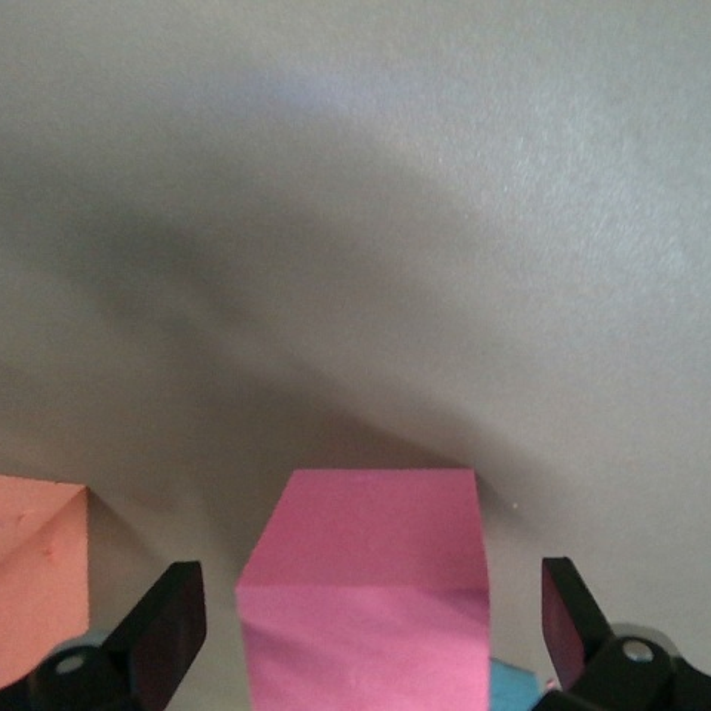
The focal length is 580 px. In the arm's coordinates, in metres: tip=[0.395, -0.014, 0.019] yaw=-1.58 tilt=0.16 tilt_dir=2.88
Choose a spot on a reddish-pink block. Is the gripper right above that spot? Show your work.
Reddish-pink block: pixel (363, 585)
Where the gripper would land: (374, 566)
Gap right in the picture ≈ 0.002 m
Gap up in the picture ≈ 0.019 m, ignoring height (the point only appears below the landing spot because of the viewpoint)
Picture right, in the arm's axes = (cos(yaw), sin(yaw)) = (cos(-1.58), sin(-1.58)) = (-0.009, -1.000)
Picture up, in the arm's axes = (-sin(yaw), cos(yaw)) = (1.000, -0.009)
Move = gap right * picture right + gap up * picture up = 0.002 * (-0.009, -1.000) + 0.019 * (1.000, -0.009) = (0.019, -0.002) m
Goal = tip + move = (0.395, -0.014) + (0.019, -0.002) = (0.414, -0.016) m
Distance to move = sqrt(0.019^2 + (-0.002)^2) = 0.019 m
Lined up (within 0.02 m)? 0.019 < 0.02, so yes
